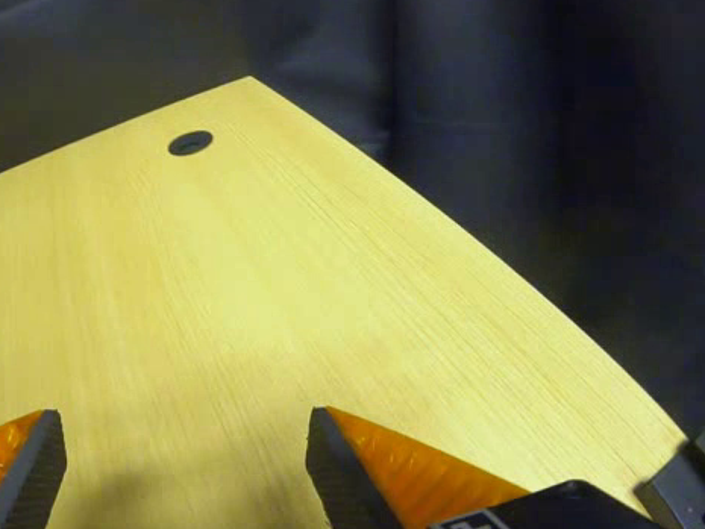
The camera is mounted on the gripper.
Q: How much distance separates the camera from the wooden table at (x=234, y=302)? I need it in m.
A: 0.341
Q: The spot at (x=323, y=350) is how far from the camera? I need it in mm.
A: 306
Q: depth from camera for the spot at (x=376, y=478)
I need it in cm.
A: 11.6
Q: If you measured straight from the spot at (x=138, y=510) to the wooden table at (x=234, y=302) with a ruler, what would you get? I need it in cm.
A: 17.6
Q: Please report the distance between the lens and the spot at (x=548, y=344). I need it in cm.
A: 29.3
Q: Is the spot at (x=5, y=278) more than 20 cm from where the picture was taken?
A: yes
